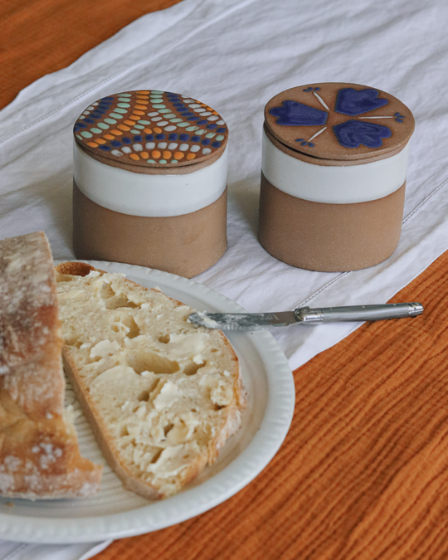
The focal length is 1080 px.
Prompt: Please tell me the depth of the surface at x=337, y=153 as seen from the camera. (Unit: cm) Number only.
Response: 69.5

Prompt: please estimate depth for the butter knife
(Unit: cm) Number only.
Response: 69.6

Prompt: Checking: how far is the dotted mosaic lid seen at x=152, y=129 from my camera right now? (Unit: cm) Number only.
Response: 70.5

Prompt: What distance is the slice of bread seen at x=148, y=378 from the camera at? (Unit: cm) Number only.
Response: 62.7

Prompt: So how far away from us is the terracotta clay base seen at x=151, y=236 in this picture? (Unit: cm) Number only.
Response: 71.5

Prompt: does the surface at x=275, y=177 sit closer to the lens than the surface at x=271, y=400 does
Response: No.

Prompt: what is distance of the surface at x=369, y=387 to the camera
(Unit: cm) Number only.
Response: 66.3

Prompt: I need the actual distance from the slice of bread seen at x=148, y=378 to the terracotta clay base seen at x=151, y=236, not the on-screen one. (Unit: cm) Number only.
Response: 12.3

